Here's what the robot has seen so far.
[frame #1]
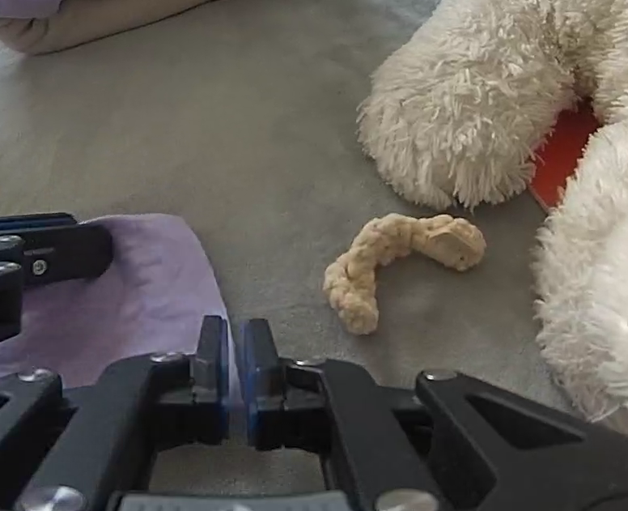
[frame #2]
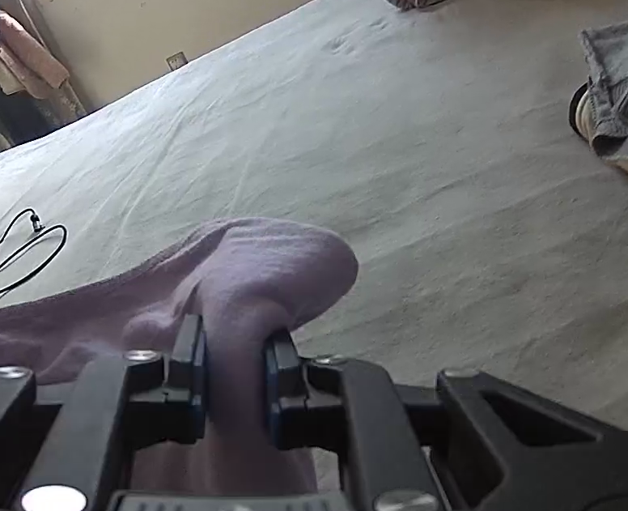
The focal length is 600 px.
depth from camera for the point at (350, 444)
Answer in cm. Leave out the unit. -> 7.6
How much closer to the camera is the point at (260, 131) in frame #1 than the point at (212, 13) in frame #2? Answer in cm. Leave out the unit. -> 214.3
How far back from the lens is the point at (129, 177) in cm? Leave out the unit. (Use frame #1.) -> 24.4
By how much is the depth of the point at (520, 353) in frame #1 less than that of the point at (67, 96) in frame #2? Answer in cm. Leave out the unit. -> 231.6
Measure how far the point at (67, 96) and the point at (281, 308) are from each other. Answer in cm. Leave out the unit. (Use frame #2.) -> 270.5
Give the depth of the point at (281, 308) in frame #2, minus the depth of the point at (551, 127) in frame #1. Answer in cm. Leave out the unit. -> -7.3
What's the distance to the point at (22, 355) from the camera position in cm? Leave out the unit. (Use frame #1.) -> 17.7
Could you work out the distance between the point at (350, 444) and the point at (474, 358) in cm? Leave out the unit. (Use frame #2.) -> 25.5
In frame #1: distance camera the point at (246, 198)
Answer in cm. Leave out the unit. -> 23.0
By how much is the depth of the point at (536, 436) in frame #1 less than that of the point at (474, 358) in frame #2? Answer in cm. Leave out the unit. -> 23.7
